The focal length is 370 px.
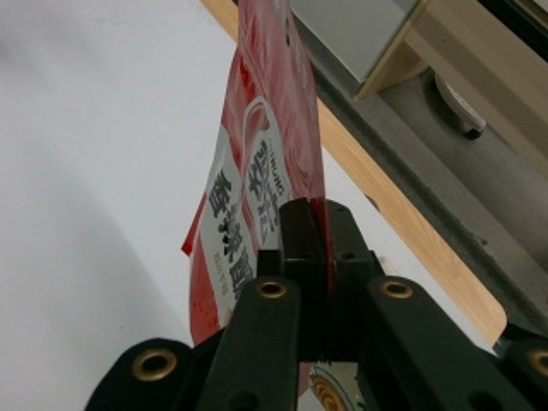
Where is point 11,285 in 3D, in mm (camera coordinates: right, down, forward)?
(-228, 69, 323)

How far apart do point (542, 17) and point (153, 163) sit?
1.164 metres

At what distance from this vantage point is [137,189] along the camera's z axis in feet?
1.348

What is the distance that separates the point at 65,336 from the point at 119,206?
13.5 cm

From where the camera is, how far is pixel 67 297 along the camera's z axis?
0.333 m

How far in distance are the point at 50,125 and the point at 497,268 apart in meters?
1.543

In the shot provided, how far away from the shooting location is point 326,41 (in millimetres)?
1654

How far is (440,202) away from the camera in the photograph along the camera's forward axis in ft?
4.947

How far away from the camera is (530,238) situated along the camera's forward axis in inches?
62.07

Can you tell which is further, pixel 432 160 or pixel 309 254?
pixel 432 160

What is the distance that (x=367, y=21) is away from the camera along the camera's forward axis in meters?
1.471

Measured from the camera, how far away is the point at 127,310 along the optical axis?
344 millimetres

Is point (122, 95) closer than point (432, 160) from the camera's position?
Yes

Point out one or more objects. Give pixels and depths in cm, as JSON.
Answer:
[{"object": "thin red packet", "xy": [268, 136], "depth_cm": 14.0}]

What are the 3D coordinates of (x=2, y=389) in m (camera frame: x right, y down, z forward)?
(-0.208, 0.141, 0.286)

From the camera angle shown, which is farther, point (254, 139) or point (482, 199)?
point (482, 199)

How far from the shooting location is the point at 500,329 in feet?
1.664

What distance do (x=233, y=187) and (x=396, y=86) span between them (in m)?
1.861
